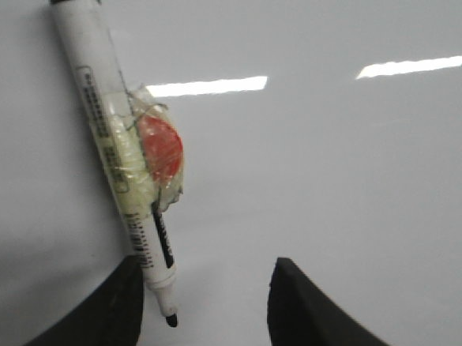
- What is the current distance between the fingertips and the taped marker?
[A] 5 cm [B] 8 cm [C] 3 cm [D] 2 cm
- A
